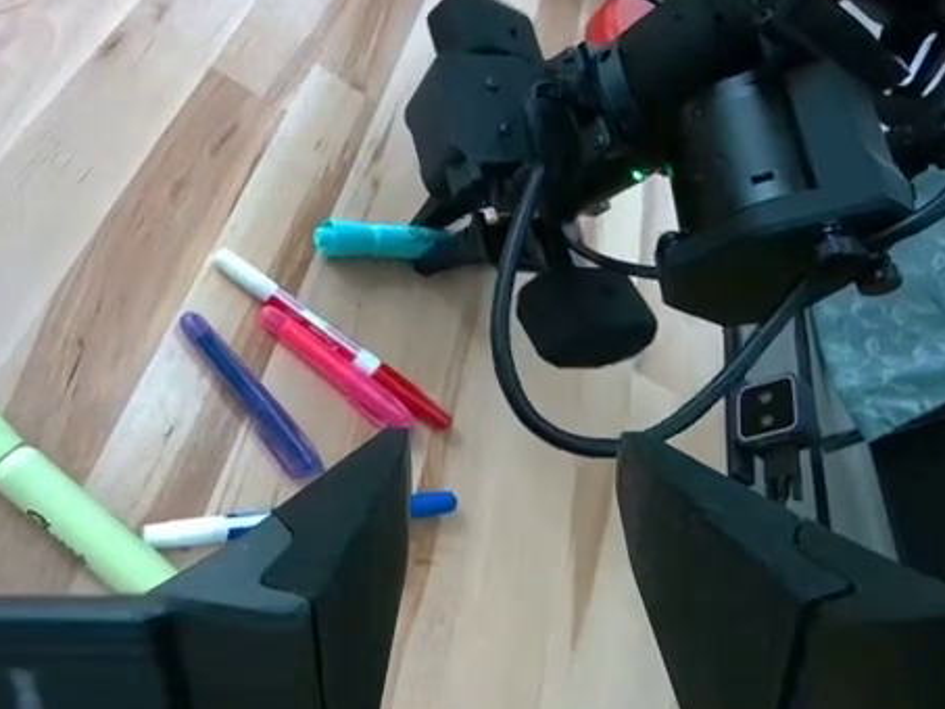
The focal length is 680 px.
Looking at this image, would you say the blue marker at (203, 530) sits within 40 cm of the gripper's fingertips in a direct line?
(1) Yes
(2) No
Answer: 1
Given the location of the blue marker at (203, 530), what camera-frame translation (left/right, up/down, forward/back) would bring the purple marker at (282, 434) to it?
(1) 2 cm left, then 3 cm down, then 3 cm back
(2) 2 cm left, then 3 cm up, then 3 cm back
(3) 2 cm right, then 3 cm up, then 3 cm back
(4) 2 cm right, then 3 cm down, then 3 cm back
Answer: 1
